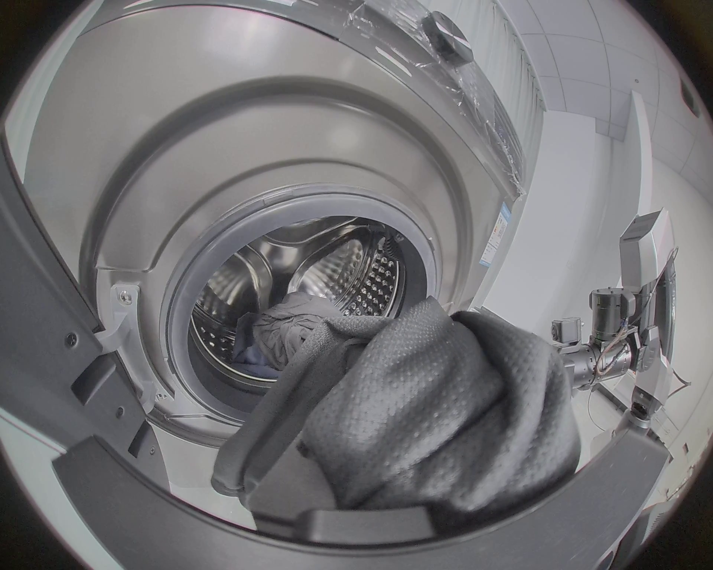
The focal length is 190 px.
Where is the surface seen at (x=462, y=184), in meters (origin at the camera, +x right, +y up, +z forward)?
(0.121, 0.112, 0.183)

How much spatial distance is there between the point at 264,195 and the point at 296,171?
0.026 metres

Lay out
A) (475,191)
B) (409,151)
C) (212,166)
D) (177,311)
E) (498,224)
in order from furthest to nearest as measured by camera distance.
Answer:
(498,224)
(475,191)
(409,151)
(177,311)
(212,166)

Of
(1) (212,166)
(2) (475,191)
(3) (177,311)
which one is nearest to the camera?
(1) (212,166)

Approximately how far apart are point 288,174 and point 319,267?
14.69 inches

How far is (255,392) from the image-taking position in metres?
0.252

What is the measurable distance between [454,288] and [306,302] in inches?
10.44

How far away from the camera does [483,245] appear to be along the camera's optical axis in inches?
10.62

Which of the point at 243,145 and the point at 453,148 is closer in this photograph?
the point at 243,145

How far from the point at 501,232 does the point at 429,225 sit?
0.211 metres

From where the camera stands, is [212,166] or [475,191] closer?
[212,166]

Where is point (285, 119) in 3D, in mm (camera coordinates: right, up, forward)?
(-42, 100, 90)

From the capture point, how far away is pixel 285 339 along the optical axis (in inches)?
12.63

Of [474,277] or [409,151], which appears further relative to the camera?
[474,277]

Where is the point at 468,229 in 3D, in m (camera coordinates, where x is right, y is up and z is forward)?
(0.152, 0.074, 0.231)

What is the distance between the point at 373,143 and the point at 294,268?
0.349 metres

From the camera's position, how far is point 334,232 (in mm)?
457

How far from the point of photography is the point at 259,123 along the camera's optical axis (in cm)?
8.4

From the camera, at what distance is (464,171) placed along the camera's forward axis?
174mm

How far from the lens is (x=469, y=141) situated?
153mm

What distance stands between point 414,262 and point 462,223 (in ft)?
0.270

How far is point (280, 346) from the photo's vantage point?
32.1 cm

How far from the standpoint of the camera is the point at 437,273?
0.243 metres
